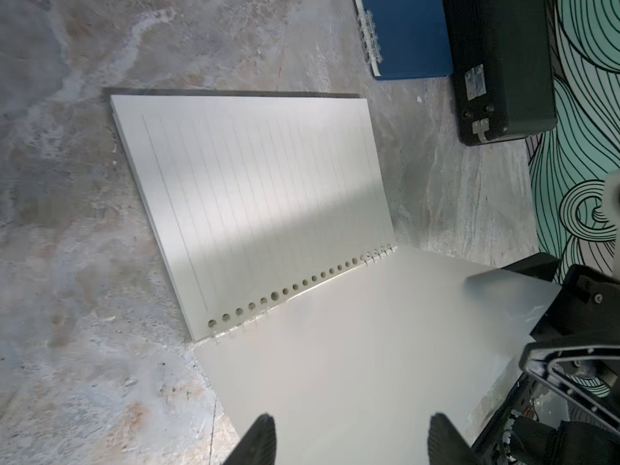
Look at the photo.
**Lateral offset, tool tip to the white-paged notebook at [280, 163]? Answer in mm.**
left by 58 millimetres

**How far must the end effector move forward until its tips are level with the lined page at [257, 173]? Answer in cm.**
16.8 centimetres

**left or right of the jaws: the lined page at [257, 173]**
left

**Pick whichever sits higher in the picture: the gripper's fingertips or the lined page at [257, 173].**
the lined page at [257, 173]

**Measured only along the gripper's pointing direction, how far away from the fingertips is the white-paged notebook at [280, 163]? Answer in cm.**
18.4 centimetres

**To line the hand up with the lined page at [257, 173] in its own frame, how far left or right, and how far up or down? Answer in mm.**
left by 73 millimetres / up by 41 millimetres

